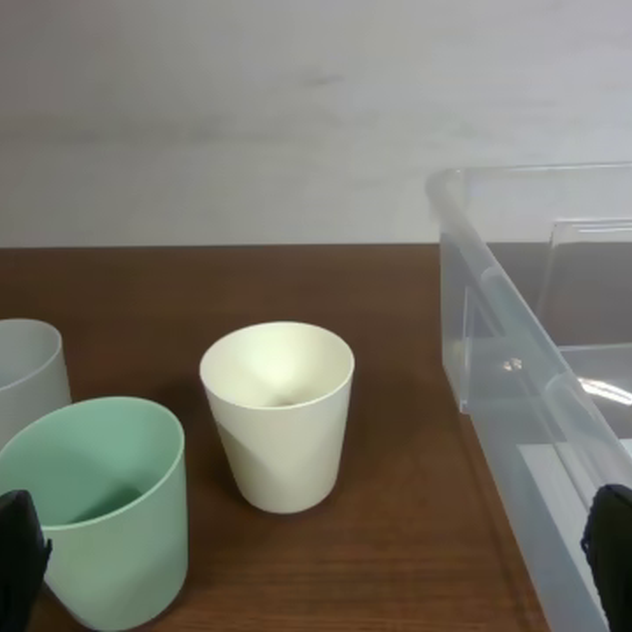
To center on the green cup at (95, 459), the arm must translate left.
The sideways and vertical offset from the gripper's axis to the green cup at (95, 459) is 4.3 inches to the left and 4.4 inches down.
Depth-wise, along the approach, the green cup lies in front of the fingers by 5.8 inches.
